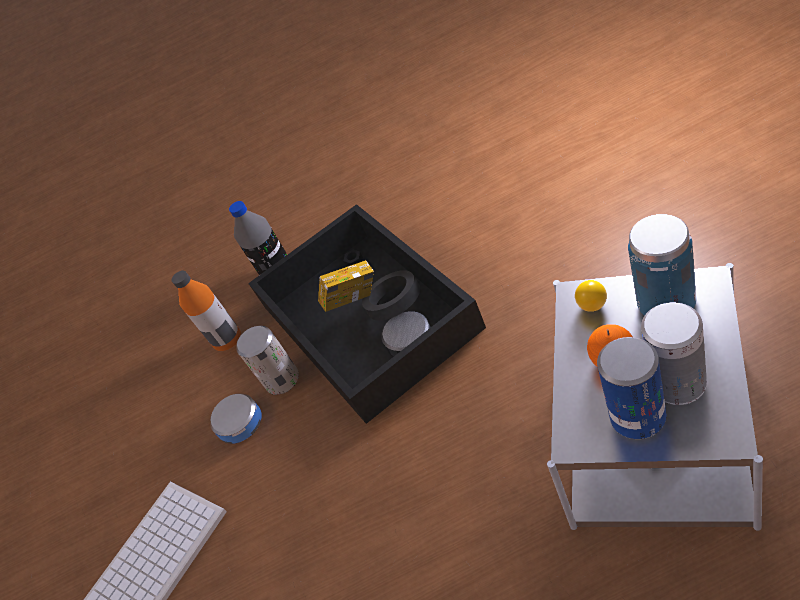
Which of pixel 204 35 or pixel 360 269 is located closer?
pixel 360 269

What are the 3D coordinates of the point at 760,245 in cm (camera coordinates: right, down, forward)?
(58.2, -8.8, 130.2)

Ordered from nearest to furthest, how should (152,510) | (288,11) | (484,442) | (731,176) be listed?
(484,442) < (152,510) < (731,176) < (288,11)

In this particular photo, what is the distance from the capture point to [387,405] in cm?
132.8

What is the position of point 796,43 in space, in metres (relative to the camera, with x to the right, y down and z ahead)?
(0.779, -0.504, 1.586)

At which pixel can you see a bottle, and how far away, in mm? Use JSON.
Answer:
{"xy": [256, 238], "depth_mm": 1509}

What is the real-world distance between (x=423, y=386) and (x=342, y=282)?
225 millimetres

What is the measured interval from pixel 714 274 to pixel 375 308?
569mm

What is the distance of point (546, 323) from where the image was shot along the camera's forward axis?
1337mm

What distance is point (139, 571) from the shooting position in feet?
4.128

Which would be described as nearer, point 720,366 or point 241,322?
point 720,366

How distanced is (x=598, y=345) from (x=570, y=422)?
102 millimetres

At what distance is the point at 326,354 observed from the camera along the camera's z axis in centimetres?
144.4

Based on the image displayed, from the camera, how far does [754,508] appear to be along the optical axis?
0.982 meters

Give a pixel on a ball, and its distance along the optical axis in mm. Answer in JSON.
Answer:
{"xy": [590, 295], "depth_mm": 1071}

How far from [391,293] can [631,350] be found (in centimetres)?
65.8

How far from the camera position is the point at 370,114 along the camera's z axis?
189.4 centimetres

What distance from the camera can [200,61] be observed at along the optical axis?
2346 mm

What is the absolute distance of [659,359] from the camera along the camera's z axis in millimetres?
910
